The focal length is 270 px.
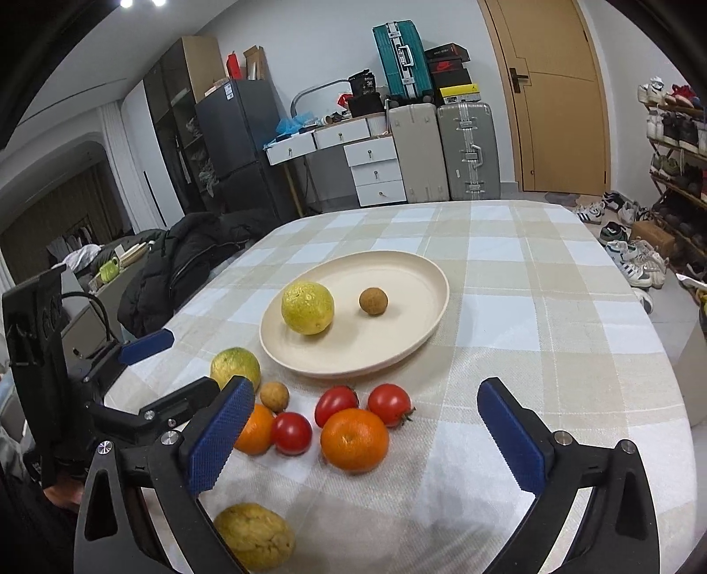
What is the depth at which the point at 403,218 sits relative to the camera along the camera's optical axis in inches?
20.42

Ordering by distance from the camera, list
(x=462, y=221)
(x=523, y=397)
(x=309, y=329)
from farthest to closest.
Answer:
(x=462, y=221) > (x=309, y=329) > (x=523, y=397)

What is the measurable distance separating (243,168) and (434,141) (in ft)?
5.105

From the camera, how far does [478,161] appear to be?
151.8 cm

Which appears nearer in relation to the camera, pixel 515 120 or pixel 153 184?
pixel 515 120

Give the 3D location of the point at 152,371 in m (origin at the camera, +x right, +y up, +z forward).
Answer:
(-0.313, -0.097, 0.298)

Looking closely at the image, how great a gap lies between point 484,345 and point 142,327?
0.978 metres

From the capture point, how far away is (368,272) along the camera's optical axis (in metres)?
0.355

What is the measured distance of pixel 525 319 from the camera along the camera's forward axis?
0.764 ft

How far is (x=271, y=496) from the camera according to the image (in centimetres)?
15.0

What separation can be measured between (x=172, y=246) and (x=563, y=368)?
0.971 m

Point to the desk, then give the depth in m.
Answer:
(553,353), 0.191 m

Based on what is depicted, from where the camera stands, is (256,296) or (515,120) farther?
(515,120)

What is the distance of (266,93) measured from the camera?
1722 millimetres

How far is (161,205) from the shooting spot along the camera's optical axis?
245.6cm

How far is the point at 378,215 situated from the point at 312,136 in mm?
1635

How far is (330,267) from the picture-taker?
0.362 m

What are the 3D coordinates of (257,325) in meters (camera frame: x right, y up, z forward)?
(-0.140, -0.025, 0.331)
